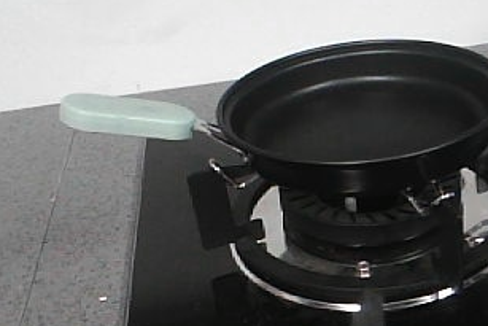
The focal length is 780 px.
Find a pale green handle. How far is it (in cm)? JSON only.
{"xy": [89, 112], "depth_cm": 37.1}
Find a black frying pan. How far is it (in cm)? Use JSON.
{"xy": [387, 115], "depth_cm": 48.3}
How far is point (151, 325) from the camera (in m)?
0.420
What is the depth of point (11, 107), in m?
0.685
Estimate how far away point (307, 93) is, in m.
0.494
